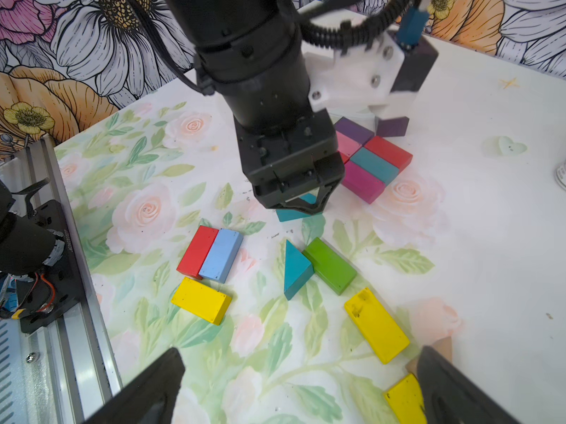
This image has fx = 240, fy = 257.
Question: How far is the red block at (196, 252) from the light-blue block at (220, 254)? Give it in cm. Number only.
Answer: 3.1

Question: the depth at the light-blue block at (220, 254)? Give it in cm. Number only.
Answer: 28.0

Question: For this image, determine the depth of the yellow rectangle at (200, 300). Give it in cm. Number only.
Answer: 25.9

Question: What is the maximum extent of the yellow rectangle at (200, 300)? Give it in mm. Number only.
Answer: 62

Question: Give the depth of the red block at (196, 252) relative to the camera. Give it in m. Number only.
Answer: 0.285

